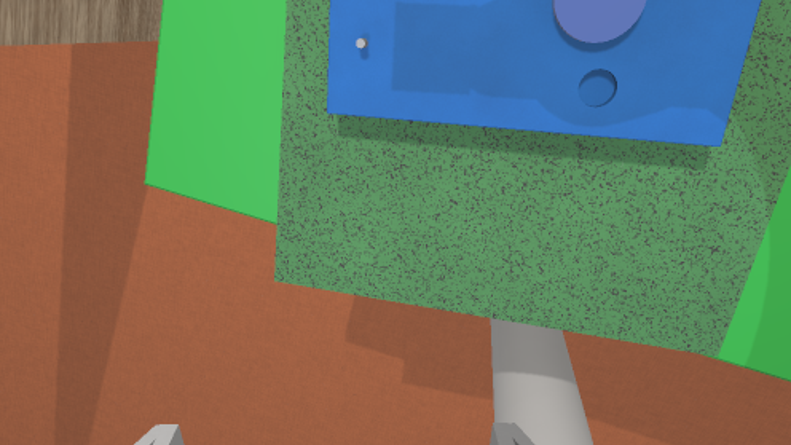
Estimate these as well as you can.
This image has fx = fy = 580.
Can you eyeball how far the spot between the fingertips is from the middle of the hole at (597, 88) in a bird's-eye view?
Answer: 99 mm.
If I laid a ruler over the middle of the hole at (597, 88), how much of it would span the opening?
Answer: 17 mm.
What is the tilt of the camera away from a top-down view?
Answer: 19 degrees.
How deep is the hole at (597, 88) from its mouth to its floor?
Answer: 6 mm.
